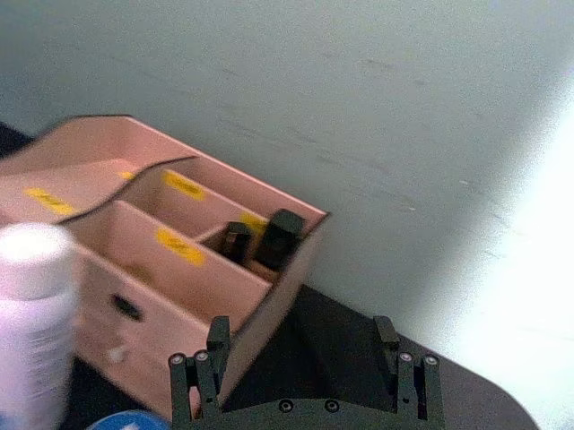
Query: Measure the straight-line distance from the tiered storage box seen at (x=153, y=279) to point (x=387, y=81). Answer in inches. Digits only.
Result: 12.5
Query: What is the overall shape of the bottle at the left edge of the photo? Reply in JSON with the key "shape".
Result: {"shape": "cylindrical"}
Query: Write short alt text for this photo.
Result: Gripper near a desk organizer and bottle
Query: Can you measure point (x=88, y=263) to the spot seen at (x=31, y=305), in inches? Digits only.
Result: 3.6
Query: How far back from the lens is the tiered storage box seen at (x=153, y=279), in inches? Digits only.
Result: 12.5
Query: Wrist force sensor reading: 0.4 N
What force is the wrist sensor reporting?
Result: The wrist sensor is reporting a force of 0.4 N.
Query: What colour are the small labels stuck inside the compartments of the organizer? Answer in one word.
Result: Yellow
